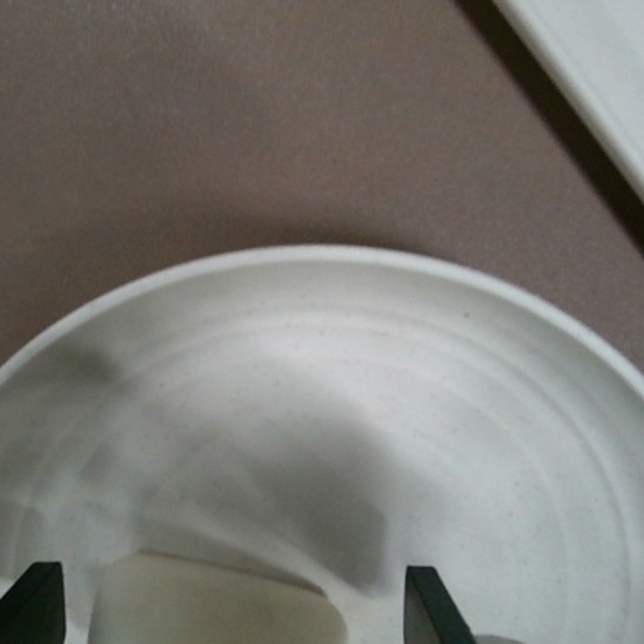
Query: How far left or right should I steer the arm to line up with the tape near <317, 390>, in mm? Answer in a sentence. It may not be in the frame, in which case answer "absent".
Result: absent
